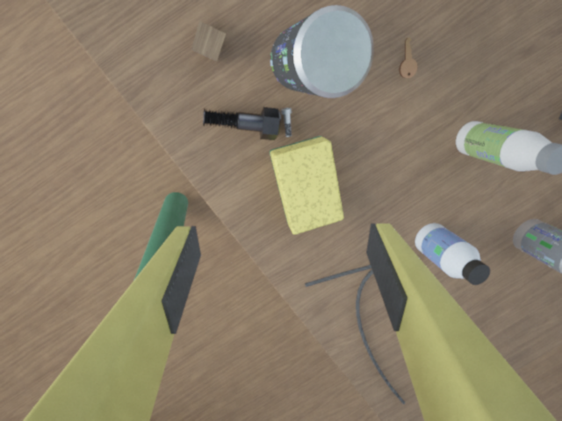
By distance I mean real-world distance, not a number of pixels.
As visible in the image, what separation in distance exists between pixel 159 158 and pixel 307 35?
107.1cm

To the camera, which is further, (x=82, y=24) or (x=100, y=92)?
(x=100, y=92)

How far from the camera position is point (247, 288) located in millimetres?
1499

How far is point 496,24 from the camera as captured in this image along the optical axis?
1.291 feet

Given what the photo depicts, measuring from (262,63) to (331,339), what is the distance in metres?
0.427

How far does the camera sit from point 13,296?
1.303m

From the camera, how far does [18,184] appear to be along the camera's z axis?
115.2cm

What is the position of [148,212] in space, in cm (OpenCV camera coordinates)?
(-51.5, 0.9, 127.9)

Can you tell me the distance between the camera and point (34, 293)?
1.316m

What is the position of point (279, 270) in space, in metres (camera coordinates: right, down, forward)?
(-0.002, 0.086, 0.468)

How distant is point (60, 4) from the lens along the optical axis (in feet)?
1.011

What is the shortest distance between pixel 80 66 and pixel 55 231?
61.2cm

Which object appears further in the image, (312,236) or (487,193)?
(487,193)

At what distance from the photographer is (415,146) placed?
1.424ft

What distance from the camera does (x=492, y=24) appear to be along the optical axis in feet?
1.287

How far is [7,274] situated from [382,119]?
1.502m

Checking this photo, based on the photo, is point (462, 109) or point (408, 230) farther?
point (408, 230)
